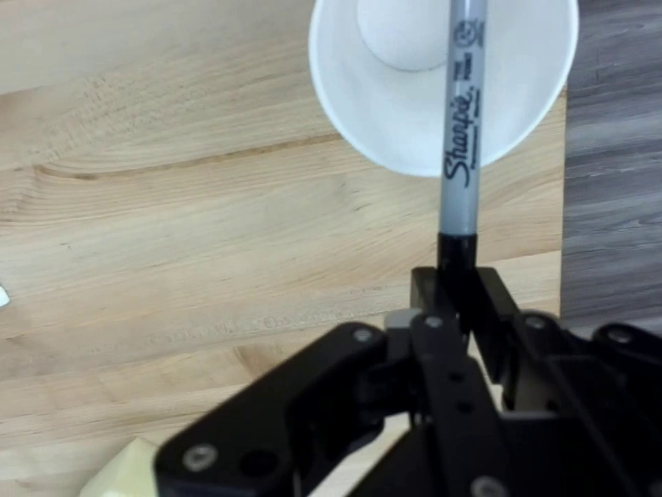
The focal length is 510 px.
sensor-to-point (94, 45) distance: 27.8 cm
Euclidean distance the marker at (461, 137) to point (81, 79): 23.0 cm
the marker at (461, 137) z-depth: 15.3 cm
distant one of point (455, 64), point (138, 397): point (138, 397)
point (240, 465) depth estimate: 8.4 cm
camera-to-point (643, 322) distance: 146.7 cm
